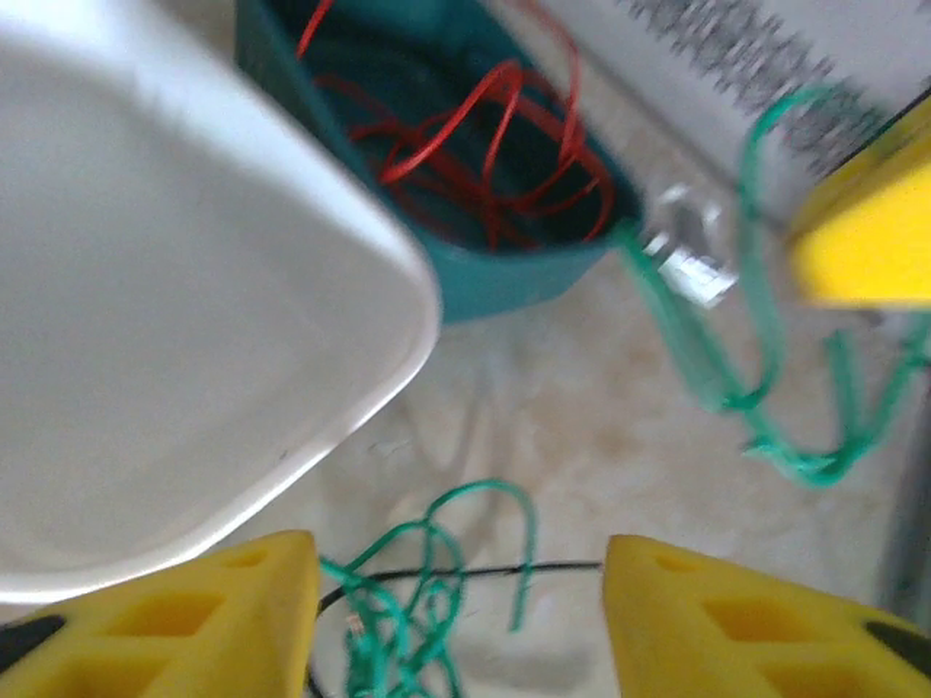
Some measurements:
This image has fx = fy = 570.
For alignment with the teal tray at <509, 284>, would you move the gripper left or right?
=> Right.
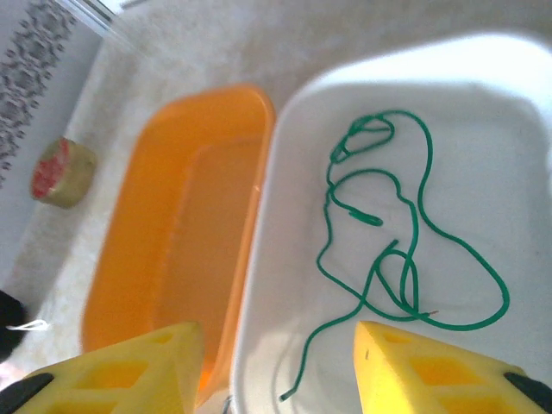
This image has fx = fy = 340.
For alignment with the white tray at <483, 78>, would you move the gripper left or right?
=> Right.
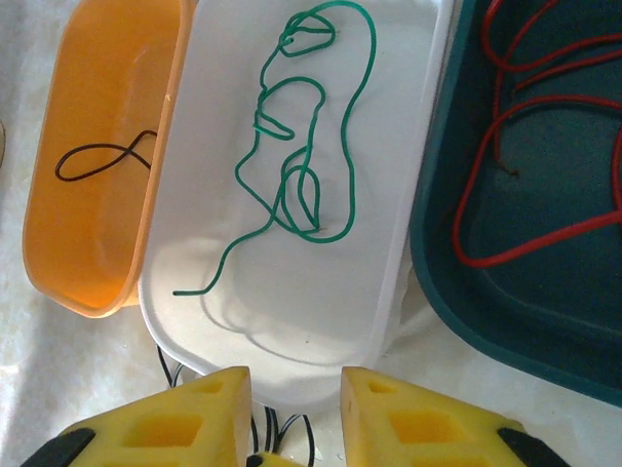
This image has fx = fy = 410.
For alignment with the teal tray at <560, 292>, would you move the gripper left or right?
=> Right.
